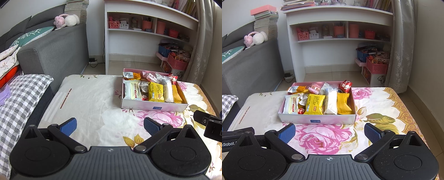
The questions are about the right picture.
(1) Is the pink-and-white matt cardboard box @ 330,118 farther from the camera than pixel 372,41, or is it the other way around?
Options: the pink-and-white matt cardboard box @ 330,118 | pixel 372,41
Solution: pixel 372,41
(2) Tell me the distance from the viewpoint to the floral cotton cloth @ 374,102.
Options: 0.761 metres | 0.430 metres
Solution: 0.430 metres
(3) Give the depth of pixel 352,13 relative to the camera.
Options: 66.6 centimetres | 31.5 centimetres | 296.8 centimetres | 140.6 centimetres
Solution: 66.6 centimetres
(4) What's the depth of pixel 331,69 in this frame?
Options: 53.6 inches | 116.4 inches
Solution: 53.6 inches
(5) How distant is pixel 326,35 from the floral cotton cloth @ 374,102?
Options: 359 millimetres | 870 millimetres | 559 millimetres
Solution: 870 millimetres
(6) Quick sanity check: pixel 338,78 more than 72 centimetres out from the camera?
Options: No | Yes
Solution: Yes
